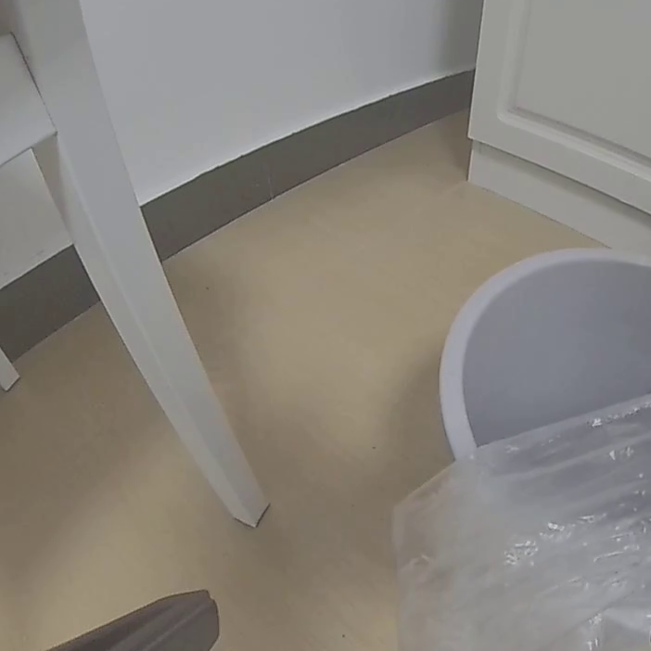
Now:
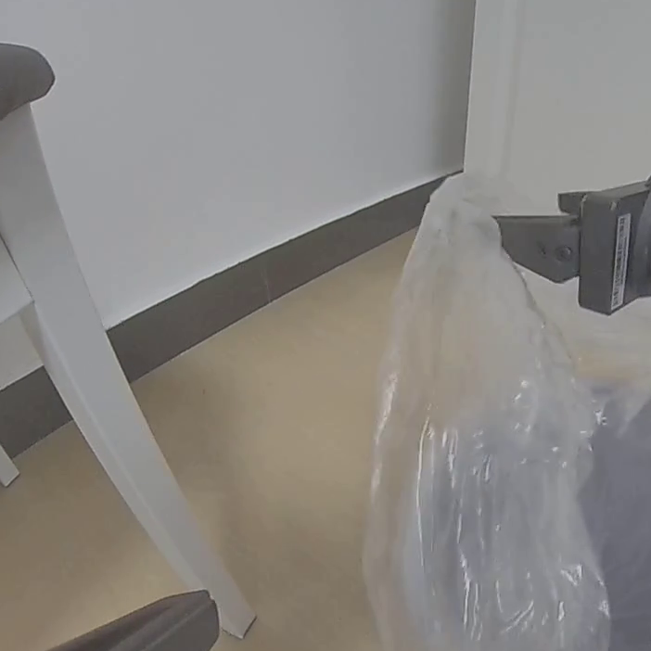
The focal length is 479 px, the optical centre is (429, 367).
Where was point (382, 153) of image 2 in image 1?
[390, 47]
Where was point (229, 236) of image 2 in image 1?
[232, 128]
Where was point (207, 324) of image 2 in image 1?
[209, 220]
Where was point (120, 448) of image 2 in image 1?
[139, 309]
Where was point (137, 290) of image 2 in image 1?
[138, 184]
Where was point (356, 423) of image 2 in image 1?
[366, 315]
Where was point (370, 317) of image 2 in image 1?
[377, 213]
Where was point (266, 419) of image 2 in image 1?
[274, 312]
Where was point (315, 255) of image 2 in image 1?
[320, 151]
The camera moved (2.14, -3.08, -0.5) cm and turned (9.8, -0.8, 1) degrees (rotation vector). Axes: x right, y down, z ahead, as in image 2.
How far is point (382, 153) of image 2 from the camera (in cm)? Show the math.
In image 1: (390, 47)
Lens distortion: too large to triangulate
Depth ≈ 84.4 cm
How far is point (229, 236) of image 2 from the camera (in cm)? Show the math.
In image 1: (232, 128)
Lens distortion: too large to triangulate
Depth ≈ 66.5 cm
